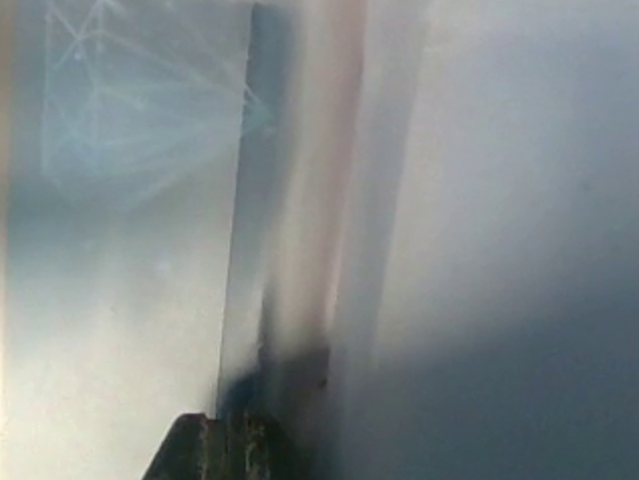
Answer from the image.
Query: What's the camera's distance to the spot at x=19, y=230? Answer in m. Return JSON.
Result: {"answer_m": 0.103}
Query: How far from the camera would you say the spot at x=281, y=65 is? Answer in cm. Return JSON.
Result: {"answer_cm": 8.2}
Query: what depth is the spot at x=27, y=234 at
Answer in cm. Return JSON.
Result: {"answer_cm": 10.3}
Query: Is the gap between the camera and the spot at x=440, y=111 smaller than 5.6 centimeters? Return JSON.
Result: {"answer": false}
